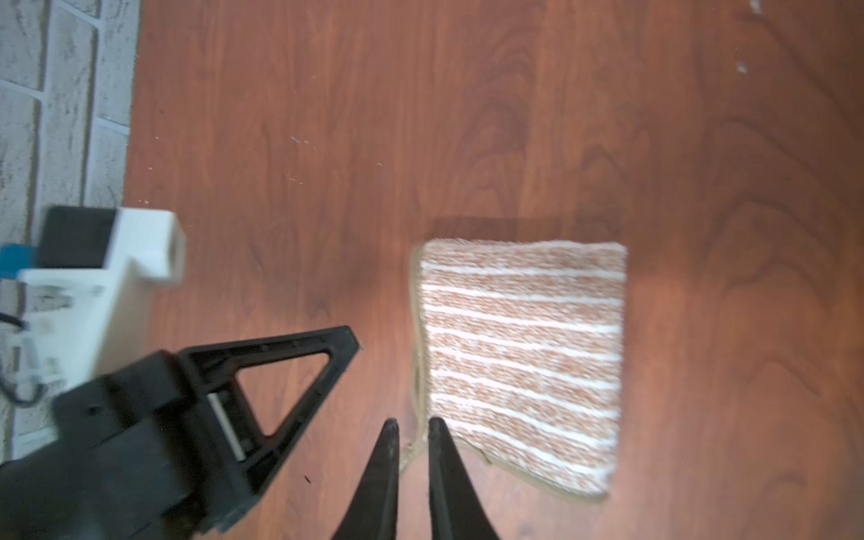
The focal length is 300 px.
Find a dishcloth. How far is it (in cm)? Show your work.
Position in the image: (517, 310)
Endpoints: (414, 362), (620, 372)
Size in pixels = √((620 - 414)² + (372 - 362)²) = 206 px
True size ≈ 13.0 cm
Depth = focal length · true size / size in pixels = 300 · 13.0 / 206 = 18.9 cm
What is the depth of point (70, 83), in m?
0.406
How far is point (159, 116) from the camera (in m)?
0.391
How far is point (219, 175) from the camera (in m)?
0.337
